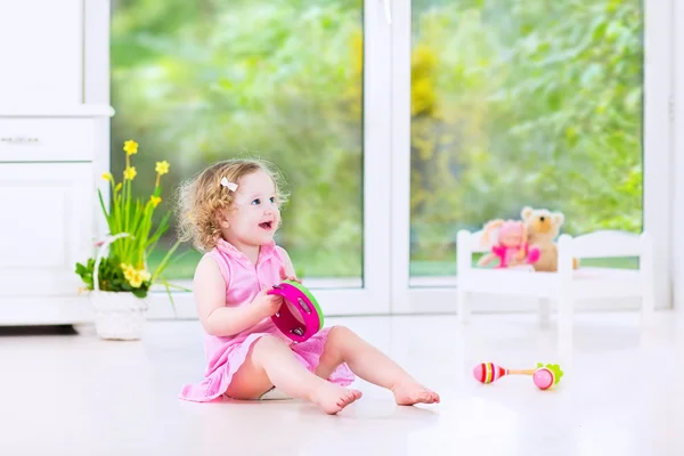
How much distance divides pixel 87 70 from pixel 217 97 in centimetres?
51

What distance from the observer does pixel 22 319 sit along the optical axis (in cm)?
490

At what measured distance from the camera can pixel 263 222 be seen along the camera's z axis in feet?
10.8

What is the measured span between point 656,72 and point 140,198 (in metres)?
2.06

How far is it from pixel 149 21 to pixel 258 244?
264 centimetres

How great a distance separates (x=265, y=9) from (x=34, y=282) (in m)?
1.56

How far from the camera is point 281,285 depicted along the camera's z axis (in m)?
2.99

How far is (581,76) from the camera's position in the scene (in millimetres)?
6259

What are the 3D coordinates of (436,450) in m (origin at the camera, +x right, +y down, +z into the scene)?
(0.14, 0.33, 2.38)

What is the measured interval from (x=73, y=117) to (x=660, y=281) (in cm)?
249

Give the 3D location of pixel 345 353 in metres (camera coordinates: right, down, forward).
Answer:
(0.01, 0.25, 3.15)

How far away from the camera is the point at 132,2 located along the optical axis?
18.9ft

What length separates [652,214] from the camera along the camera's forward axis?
628 cm

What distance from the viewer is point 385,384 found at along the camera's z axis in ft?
9.97

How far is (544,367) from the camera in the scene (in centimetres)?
334

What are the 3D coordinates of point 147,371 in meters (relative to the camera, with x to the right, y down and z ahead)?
(-0.46, 0.34, 3.78)

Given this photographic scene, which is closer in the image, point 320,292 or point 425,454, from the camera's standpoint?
point 425,454

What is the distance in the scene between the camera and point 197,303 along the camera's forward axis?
3205mm

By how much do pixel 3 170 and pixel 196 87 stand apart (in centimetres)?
115

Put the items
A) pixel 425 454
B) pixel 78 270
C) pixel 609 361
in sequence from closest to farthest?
pixel 425 454
pixel 609 361
pixel 78 270

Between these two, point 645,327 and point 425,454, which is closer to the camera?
point 425,454

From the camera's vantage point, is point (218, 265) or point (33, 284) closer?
point (218, 265)

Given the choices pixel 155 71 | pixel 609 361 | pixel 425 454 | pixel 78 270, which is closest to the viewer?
pixel 425 454
